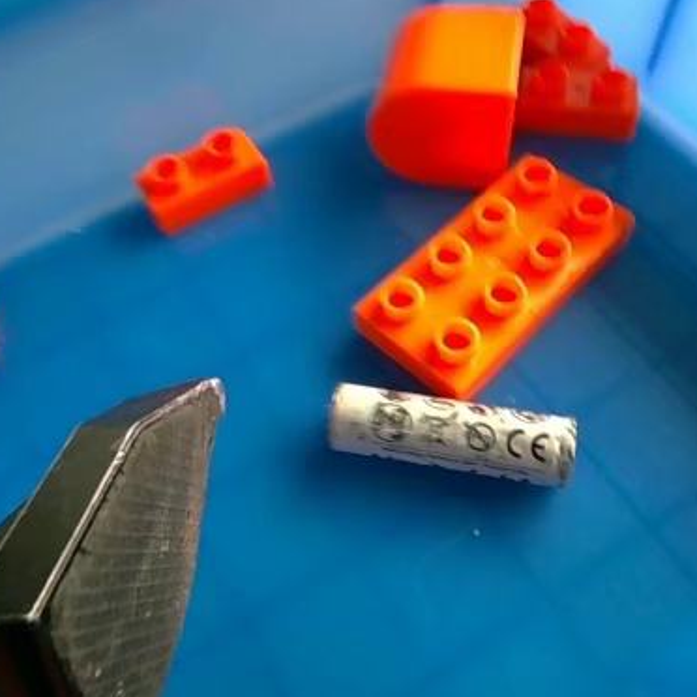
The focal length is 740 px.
Find the batteries in the camera frame (x right, y down, z forward) and report its coordinates in centimeters. (2.0, 1.8, 15.2)
